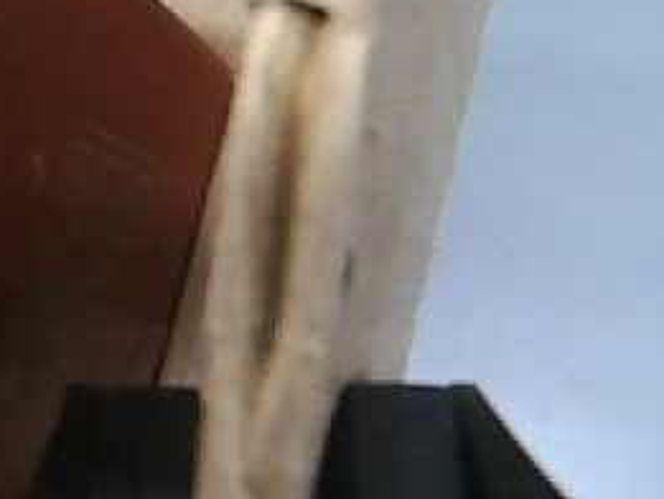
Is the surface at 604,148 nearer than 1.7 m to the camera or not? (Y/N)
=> Y
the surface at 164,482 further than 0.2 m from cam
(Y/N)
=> N
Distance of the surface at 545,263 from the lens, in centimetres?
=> 124.5
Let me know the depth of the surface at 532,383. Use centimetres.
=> 124.4
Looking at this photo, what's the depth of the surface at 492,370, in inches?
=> 49.9
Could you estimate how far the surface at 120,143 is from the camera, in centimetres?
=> 19.6
